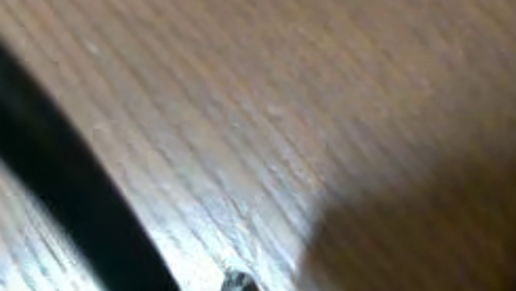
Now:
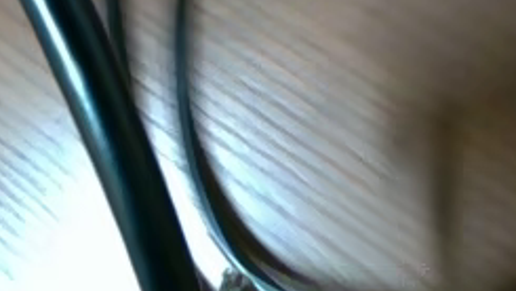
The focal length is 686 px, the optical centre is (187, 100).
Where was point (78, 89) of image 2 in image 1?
moved
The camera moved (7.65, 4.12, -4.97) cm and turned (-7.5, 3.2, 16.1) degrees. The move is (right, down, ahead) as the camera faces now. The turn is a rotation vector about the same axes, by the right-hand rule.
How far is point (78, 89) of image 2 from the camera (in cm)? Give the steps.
Same point in image 1: it moved, so can't triangulate
Depth by eye ~ 6.8 cm
